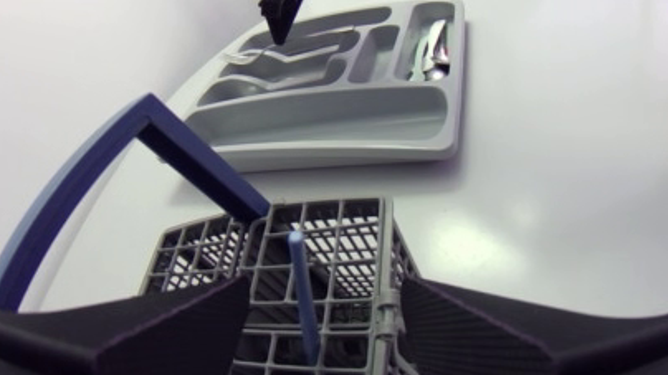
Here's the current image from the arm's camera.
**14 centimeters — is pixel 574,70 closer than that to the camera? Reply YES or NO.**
NO

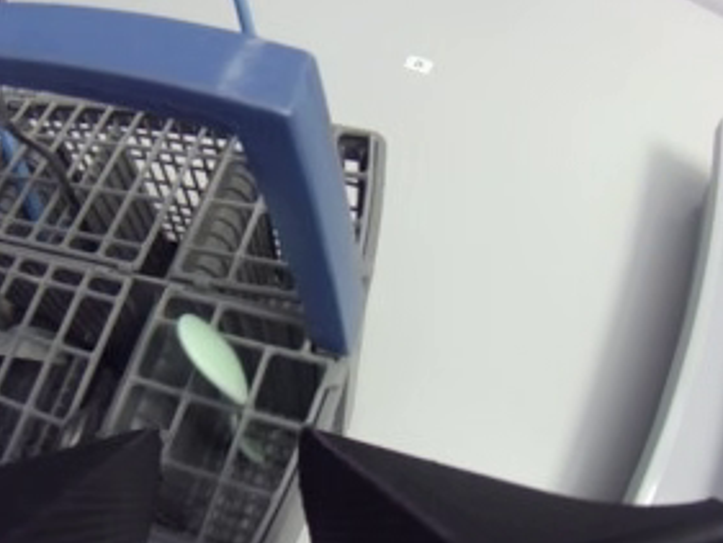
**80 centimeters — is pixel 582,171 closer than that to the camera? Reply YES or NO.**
YES

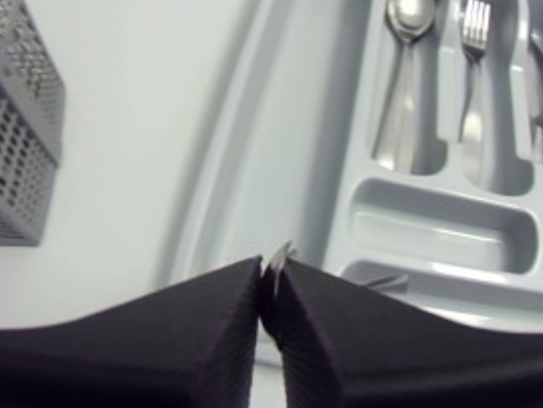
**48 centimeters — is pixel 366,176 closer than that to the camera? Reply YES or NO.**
YES

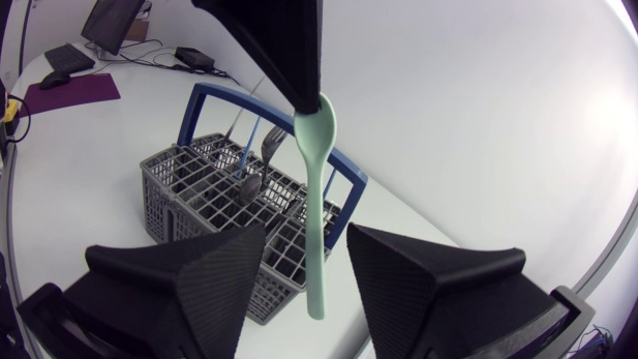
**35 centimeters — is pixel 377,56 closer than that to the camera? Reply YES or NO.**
NO

